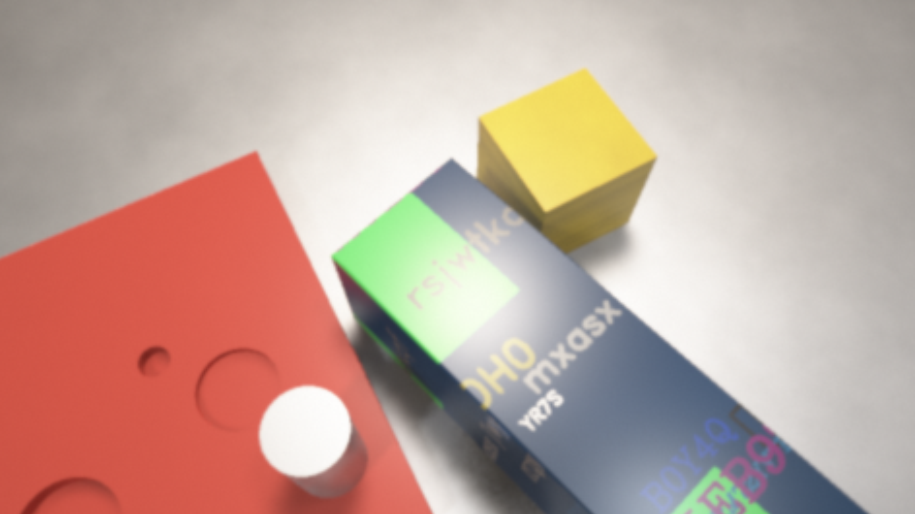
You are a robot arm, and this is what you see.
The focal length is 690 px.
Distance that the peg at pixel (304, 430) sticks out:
4.6 centimeters
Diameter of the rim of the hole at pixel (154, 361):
1.3 centimeters
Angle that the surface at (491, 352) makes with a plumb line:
90 deg
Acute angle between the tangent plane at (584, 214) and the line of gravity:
0 deg
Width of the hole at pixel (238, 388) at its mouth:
3.3 centimeters
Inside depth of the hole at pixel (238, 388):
0.4 centimeters
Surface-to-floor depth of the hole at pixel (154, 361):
0.7 centimeters
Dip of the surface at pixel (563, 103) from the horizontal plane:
0 deg
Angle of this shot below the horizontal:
63 deg
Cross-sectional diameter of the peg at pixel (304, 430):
2.8 centimeters
